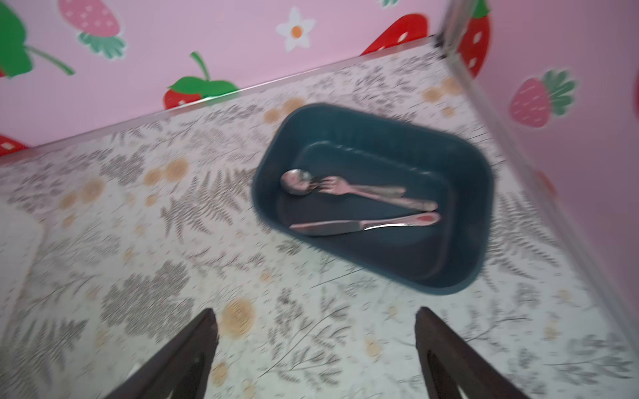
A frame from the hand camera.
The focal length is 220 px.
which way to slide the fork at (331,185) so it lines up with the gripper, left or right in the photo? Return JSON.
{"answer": "left"}
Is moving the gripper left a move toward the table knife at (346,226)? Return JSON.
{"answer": false}
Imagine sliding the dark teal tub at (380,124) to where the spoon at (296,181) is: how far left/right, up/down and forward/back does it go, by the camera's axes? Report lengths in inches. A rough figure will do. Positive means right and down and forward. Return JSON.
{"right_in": -4, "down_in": 3, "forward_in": 1}
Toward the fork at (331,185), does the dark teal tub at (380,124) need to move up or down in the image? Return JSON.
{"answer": "down"}
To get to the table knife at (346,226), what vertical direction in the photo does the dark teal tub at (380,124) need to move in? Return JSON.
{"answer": "down"}
